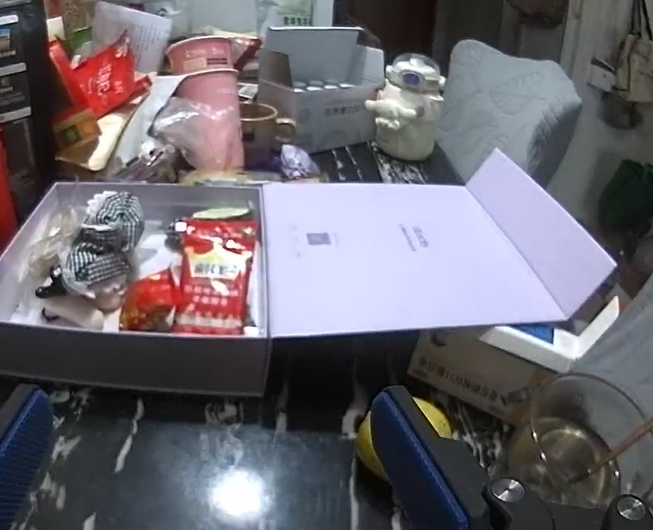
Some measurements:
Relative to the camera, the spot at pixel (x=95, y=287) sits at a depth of 35 cm.
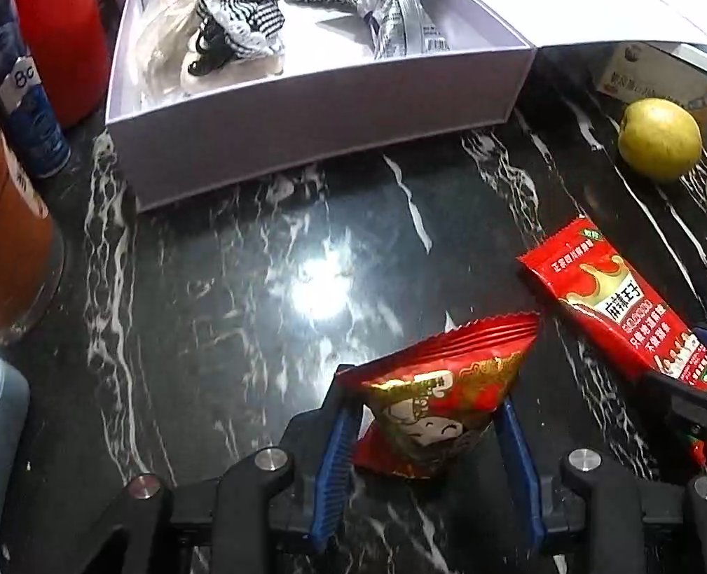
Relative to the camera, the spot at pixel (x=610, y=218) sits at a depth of 22 cm.
